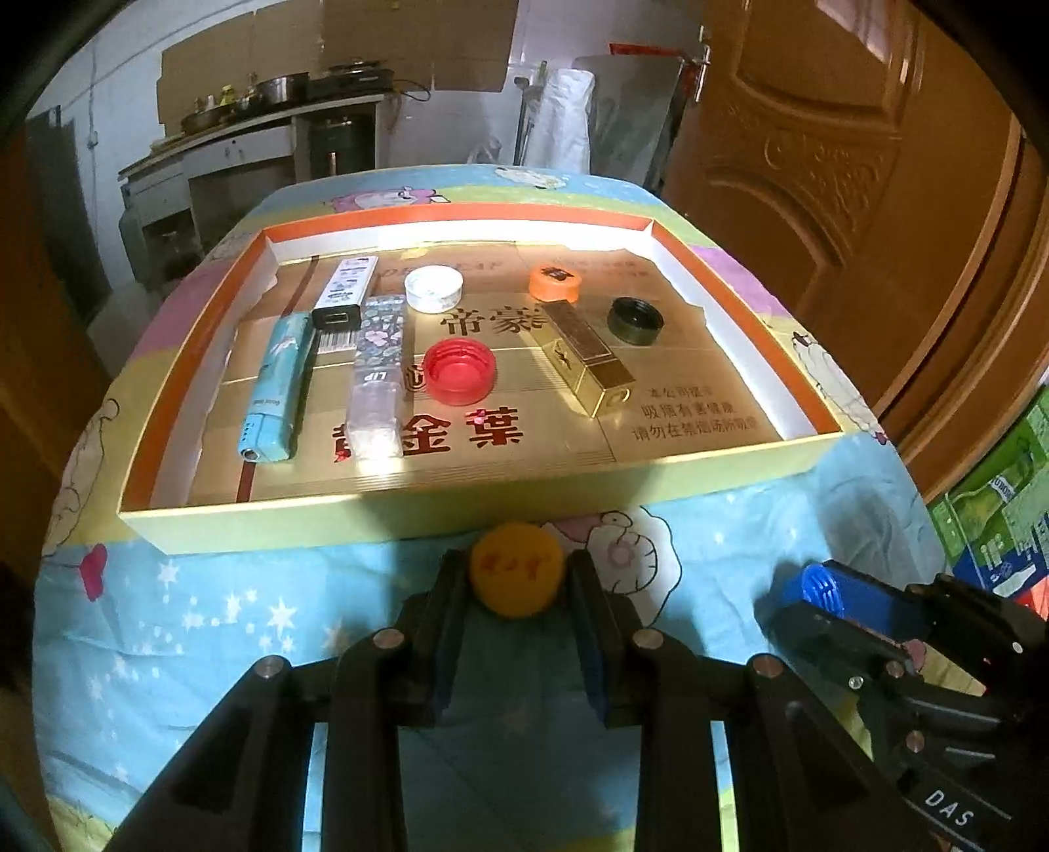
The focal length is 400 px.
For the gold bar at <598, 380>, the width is 2.4 centimeters.
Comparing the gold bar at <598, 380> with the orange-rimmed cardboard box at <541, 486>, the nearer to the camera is the orange-rimmed cardboard box.
